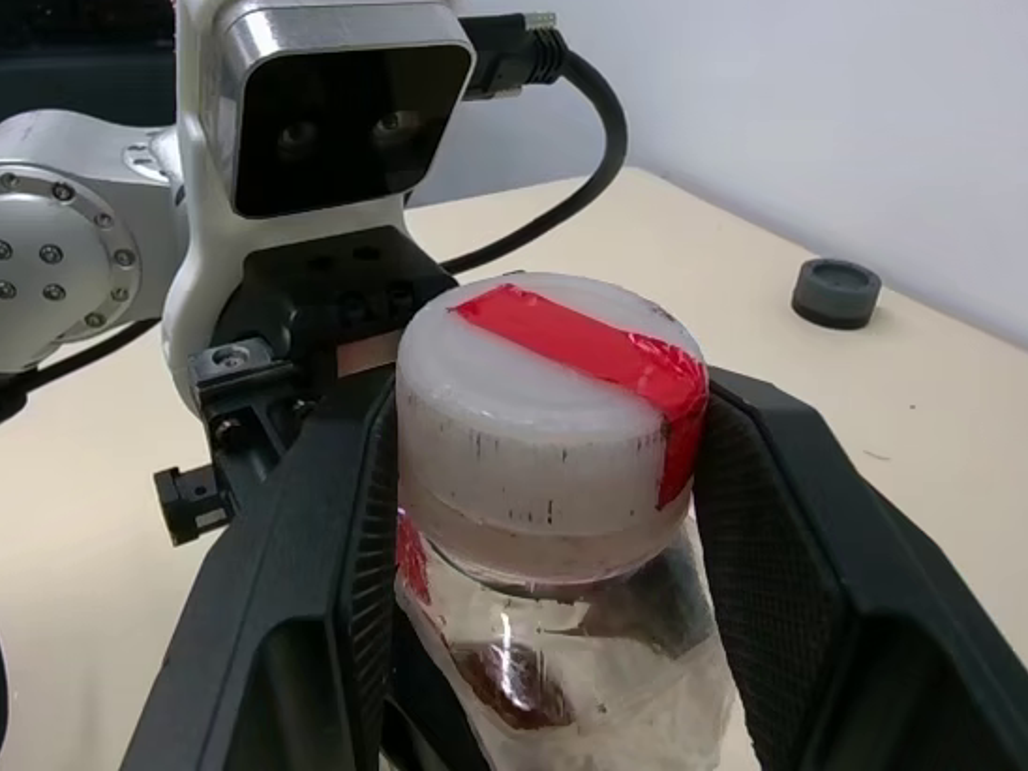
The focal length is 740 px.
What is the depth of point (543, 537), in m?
0.081
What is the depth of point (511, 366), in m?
0.085
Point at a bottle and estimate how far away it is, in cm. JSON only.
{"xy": [554, 597], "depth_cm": 8.9}
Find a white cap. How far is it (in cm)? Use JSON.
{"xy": [529, 460], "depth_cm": 7.7}
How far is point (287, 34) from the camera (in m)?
0.110
